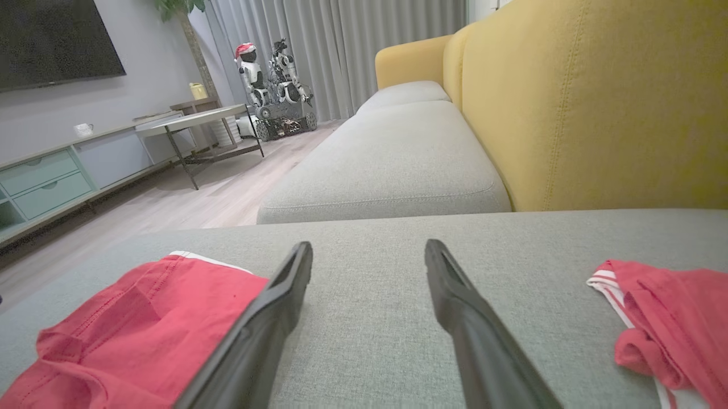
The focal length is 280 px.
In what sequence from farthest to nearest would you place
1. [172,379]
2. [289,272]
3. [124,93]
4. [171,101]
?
[171,101] → [124,93] → [172,379] → [289,272]

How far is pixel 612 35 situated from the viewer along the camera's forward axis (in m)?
0.328

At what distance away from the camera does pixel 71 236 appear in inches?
65.65

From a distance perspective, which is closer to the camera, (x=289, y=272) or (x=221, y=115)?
(x=289, y=272)

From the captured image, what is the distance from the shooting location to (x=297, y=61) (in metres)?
3.397

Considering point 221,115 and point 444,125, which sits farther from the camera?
point 221,115

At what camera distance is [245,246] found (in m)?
0.405

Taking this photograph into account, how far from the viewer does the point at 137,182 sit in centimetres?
255.7

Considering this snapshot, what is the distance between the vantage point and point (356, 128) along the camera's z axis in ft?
3.523

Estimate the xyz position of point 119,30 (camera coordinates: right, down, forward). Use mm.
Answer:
(-2119, -1713, 2301)

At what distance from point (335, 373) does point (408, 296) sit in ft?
0.298

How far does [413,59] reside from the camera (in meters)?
2.448

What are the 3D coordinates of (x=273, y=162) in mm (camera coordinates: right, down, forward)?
(-740, -536, 2292)

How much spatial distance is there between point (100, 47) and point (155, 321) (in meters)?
3.086

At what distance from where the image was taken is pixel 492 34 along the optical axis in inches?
28.28

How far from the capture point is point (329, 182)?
0.638 metres

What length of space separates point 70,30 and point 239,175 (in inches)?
62.85

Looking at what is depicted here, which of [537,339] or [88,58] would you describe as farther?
[88,58]

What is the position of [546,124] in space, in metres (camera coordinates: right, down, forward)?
(0.279, -0.158, 0.422)

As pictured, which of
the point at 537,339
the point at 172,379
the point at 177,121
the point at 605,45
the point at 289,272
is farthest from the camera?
the point at 177,121

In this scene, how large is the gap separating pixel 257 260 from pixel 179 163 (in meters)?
2.987

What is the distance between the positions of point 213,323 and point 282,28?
13.047ft

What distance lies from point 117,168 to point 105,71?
873 mm
